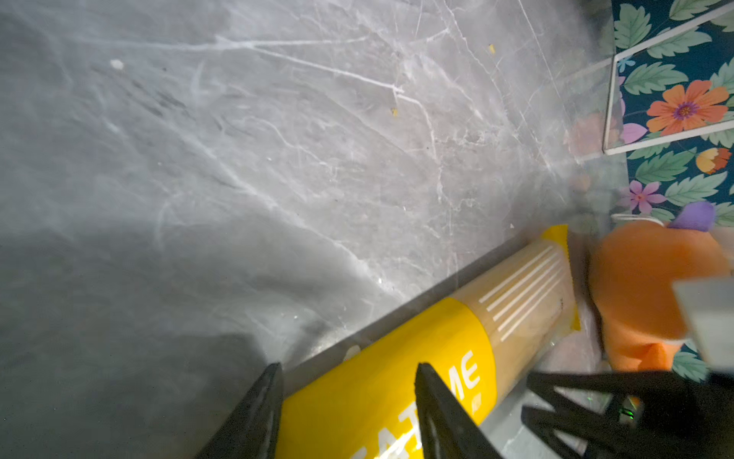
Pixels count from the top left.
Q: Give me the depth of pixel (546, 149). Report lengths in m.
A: It's roughly 0.268 m from the lens.
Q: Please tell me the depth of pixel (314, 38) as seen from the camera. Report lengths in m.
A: The depth is 0.121 m.
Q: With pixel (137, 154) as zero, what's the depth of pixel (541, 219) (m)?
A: 0.169 m more distance.
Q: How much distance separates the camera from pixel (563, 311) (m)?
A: Roughly 0.194 m.
